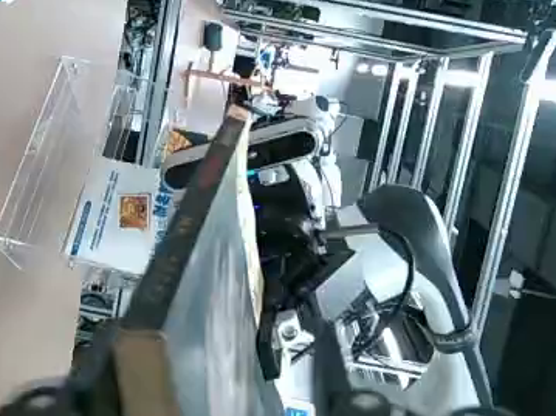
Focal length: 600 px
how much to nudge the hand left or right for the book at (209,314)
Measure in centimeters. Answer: left 0.4 centimetres
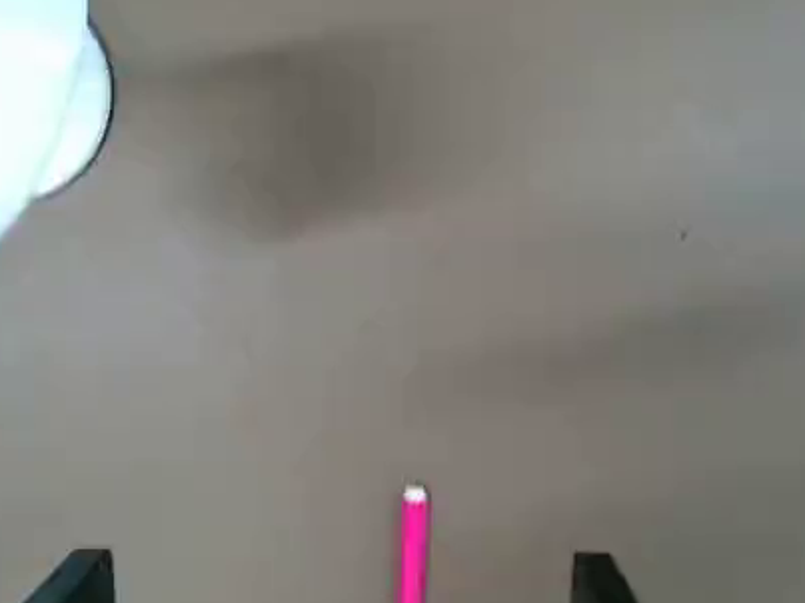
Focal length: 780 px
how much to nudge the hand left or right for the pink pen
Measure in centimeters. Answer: right 1.8 centimetres
